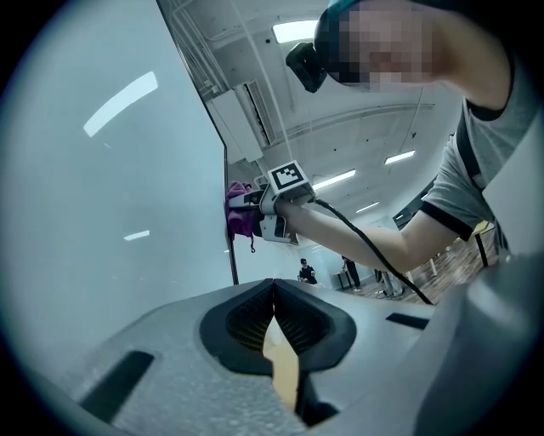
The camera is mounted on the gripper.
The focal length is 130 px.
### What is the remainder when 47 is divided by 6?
The remainder when 47 is divided by 6 is 5.

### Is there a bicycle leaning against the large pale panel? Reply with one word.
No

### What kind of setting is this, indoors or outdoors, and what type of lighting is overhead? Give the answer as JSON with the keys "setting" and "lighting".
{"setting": "indoors", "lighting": "ceiling strip lights"}

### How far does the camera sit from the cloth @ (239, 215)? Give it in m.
0.28

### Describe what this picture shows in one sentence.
A wide-angle view over a gripper shows a person in a grey T-shirt and headgear using a hand-held device with a black-and-white marker to press a purple cloth against a large pale panel in an indoor space.

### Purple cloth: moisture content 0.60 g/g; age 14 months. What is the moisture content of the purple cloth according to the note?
The moisture content of the purple cloth is 0.60 g/g.

